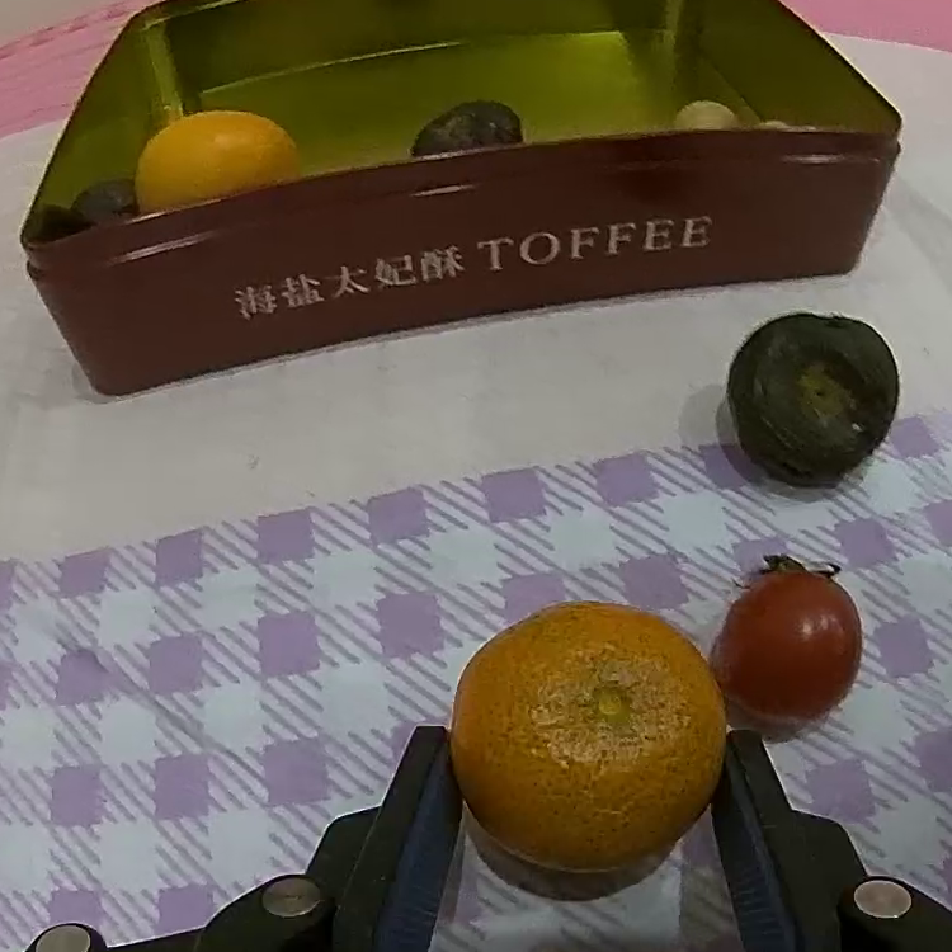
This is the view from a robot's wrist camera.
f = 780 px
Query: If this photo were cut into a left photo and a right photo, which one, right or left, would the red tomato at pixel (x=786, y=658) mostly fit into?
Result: right
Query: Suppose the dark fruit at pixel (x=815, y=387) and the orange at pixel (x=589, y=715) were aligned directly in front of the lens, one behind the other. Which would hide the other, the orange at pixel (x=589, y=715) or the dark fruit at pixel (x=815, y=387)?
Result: the orange
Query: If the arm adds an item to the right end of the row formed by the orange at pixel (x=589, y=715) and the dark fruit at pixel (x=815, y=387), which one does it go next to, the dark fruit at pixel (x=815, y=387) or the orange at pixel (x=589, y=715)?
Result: the dark fruit
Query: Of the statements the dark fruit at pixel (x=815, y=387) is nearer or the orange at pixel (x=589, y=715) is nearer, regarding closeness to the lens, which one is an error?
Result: the dark fruit is nearer
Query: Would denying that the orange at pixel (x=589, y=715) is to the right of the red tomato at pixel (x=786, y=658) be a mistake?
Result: no
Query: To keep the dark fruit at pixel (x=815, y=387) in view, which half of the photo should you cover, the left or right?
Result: left
